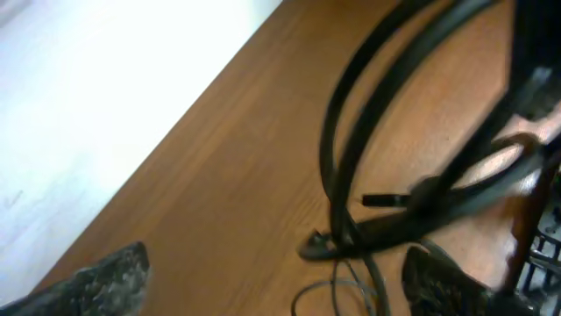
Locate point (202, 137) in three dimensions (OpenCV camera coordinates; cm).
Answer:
(-19.4, -5.2, 69.8)

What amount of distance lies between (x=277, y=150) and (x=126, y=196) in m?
0.373

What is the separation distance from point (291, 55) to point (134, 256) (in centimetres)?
74.2

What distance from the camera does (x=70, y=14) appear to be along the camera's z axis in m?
0.454

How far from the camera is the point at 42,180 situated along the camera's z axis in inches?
20.83

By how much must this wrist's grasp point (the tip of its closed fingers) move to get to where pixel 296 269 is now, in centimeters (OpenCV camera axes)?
(2.9, 16.8, 42.1)

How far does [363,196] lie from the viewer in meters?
0.551

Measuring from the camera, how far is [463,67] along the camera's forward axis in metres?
0.630

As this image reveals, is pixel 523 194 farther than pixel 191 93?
No

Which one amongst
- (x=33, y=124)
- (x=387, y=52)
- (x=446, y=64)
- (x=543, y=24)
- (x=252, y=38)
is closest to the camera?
(x=543, y=24)

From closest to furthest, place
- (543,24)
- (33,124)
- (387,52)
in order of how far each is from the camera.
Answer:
(543,24) → (33,124) → (387,52)

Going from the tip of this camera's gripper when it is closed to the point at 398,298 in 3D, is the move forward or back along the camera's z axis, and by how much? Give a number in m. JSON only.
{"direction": "forward", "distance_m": 0.368}

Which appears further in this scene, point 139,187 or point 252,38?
point 252,38

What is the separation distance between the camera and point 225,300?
51.9 cm

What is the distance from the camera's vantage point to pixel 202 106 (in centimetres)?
74.3

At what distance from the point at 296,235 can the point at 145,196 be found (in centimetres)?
36.6

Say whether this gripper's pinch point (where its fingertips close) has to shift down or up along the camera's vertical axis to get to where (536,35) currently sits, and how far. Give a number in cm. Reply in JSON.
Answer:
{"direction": "up", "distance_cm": 6.4}

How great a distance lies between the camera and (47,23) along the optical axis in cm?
43.6

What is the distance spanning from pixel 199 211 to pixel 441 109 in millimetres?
558

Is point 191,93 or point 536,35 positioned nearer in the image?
point 536,35

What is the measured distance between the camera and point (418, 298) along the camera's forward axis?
88 millimetres

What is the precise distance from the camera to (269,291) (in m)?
0.510

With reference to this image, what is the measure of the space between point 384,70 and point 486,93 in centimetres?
21.4

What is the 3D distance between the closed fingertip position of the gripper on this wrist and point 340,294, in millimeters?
448

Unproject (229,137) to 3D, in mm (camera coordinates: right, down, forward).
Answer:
(-124, -51, 680)

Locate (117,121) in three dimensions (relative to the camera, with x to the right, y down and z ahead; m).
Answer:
(-0.347, -0.079, 0.602)

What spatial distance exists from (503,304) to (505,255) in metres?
0.525
